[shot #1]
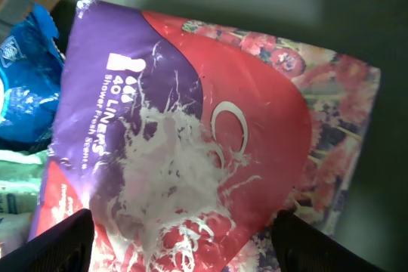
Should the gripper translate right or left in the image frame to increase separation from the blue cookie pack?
right
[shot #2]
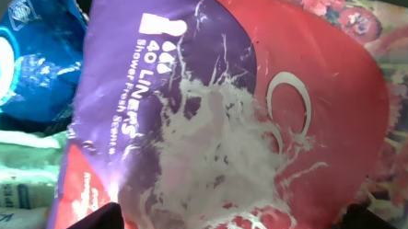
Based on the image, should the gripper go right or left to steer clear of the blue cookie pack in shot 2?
right
